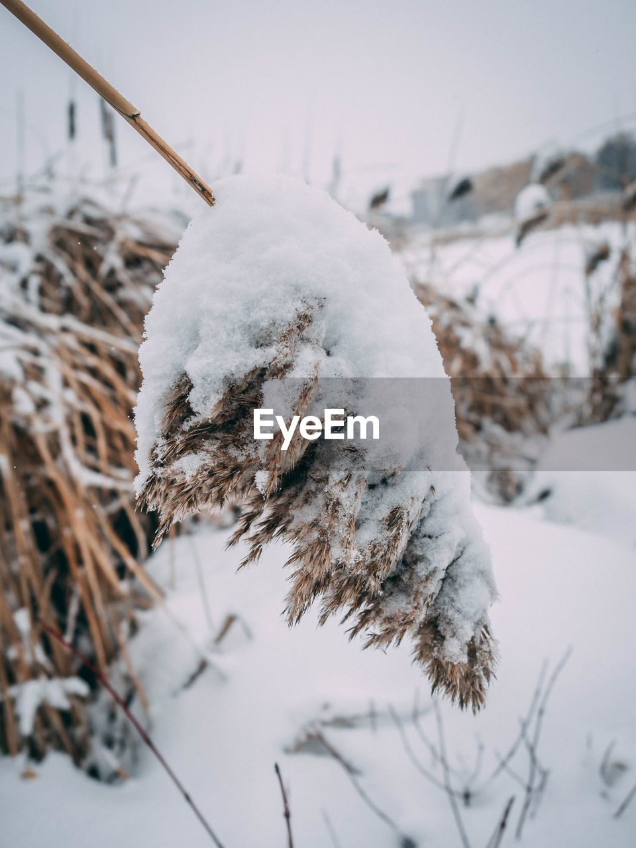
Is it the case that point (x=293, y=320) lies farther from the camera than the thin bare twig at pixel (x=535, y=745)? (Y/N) N
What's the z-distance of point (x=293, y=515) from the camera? approximately 9.2 inches
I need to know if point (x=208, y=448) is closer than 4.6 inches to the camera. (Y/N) N
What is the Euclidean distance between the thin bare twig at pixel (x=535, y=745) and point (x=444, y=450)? approximately 13.6 inches
